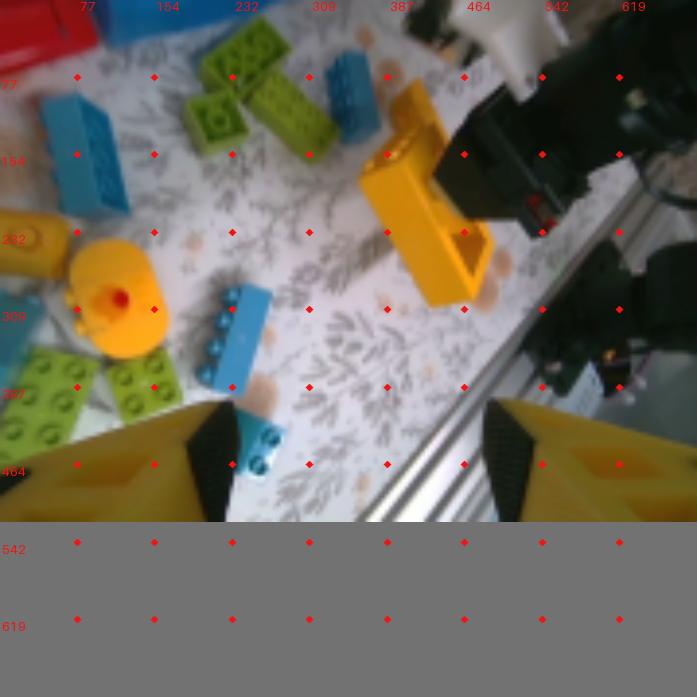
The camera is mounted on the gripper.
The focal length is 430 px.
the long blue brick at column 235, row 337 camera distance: 24.7 centimeters
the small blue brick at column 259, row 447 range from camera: 24.4 centimeters
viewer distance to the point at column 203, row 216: 28.1 centimeters
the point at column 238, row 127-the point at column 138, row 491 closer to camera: the point at column 138, row 491
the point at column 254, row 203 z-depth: 30.0 centimeters
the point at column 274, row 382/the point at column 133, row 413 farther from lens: the point at column 274, row 382
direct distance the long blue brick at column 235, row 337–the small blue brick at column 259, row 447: 6.4 centimeters
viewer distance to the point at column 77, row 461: 6.6 centimeters
